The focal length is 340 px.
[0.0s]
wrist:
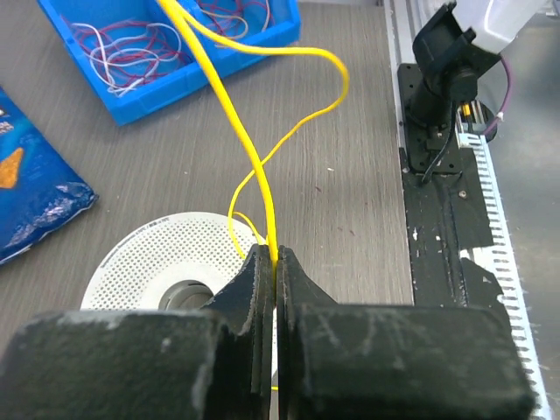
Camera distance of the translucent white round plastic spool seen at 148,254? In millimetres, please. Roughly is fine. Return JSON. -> {"value_mm": 342}
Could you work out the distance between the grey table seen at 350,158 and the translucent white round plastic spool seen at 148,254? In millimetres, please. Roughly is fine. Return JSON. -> {"value_mm": 289}
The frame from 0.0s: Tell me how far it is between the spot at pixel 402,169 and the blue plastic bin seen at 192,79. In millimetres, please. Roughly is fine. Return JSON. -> {"value_mm": 316}
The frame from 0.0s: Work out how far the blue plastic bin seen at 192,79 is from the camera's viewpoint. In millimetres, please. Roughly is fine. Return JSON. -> {"value_mm": 476}
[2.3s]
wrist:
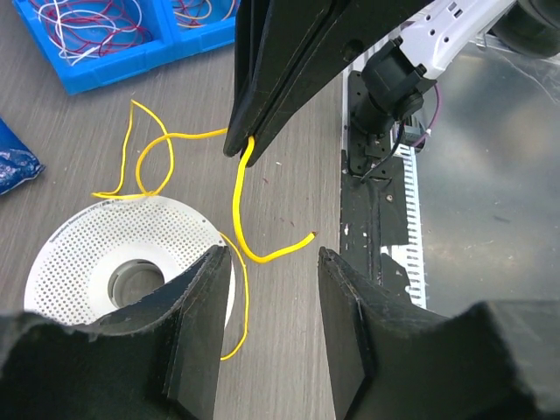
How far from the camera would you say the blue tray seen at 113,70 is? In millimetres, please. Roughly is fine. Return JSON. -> {"value_mm": 456}
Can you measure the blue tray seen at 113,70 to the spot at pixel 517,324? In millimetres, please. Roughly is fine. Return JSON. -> {"value_mm": 528}
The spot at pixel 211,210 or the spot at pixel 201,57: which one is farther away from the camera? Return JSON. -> {"value": "spot at pixel 201,57"}
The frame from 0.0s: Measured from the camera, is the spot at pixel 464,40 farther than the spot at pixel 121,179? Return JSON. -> {"value": false}
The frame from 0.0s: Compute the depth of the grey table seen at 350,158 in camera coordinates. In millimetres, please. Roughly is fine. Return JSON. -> {"value_mm": 476}
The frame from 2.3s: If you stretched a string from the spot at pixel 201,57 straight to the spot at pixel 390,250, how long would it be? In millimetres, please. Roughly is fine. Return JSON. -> {"value_mm": 417}
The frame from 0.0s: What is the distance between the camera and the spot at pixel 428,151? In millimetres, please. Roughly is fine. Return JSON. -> {"value_mm": 468}
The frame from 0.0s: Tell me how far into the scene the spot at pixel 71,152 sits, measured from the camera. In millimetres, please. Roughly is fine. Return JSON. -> {"value_mm": 470}
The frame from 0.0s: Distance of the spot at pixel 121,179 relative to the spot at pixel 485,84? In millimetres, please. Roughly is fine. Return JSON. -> {"value_mm": 565}
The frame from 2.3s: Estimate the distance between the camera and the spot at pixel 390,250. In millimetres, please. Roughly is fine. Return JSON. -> {"value_mm": 493}
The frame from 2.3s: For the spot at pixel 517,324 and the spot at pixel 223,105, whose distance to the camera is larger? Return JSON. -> {"value": "spot at pixel 223,105"}
